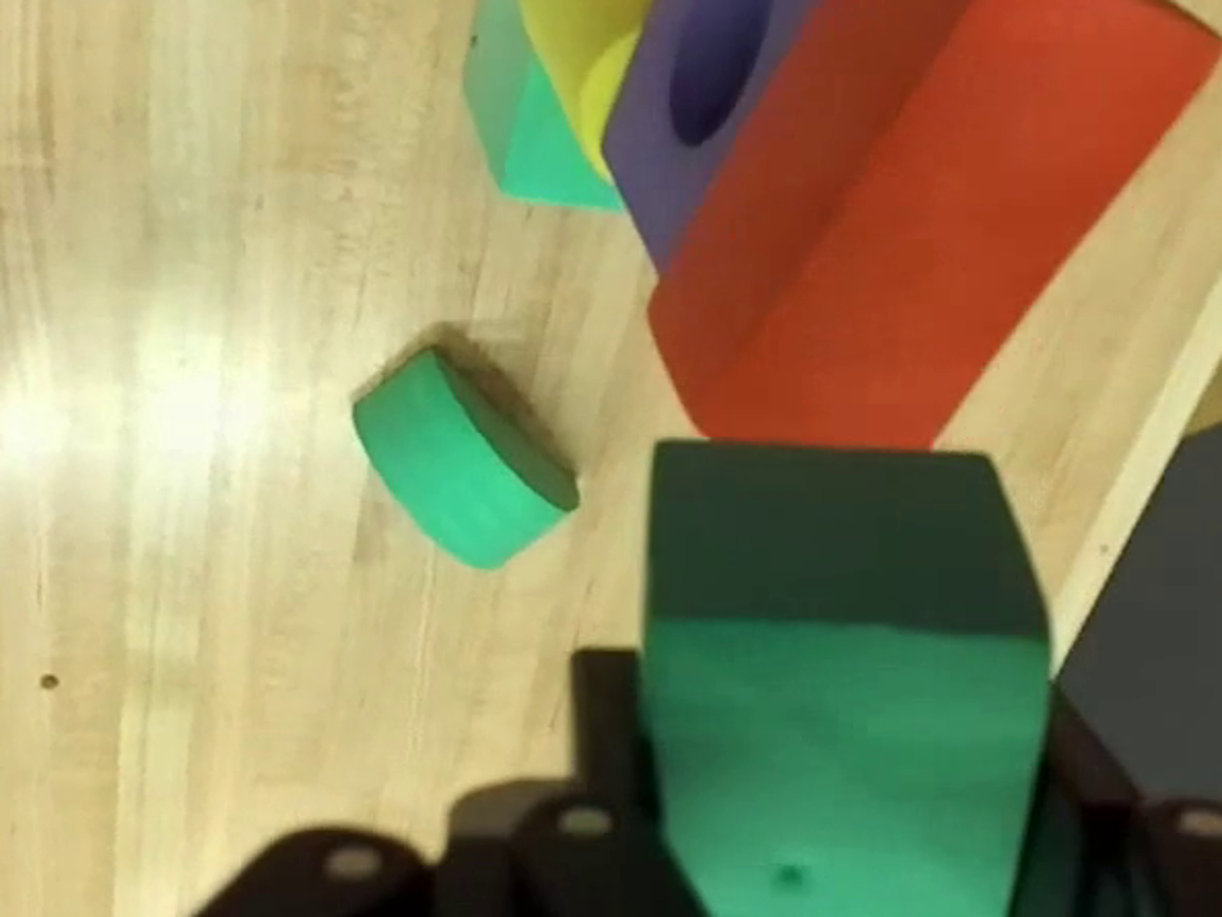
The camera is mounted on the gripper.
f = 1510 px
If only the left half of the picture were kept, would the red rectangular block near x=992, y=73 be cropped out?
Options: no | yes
yes
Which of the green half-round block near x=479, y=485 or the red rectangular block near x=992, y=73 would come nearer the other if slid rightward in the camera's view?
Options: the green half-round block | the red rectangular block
the green half-round block
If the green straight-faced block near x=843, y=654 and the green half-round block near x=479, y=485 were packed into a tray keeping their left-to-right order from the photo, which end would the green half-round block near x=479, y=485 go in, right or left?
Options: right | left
left
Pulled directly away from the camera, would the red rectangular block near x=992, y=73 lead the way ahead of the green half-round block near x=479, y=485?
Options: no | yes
no
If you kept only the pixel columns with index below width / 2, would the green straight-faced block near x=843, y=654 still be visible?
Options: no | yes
no
